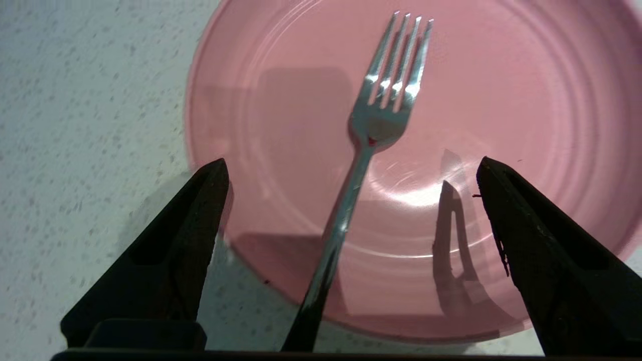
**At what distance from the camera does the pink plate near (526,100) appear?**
5.8 inches.

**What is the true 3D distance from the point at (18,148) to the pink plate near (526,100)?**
10.2 inches.

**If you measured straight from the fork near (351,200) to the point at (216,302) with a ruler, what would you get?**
3.1 inches.

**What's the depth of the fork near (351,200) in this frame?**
5.5 inches.

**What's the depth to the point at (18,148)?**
6.9 inches.

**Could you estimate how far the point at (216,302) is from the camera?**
6.0 inches.

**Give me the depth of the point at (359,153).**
5.6 inches.

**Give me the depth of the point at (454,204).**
5.6 inches.

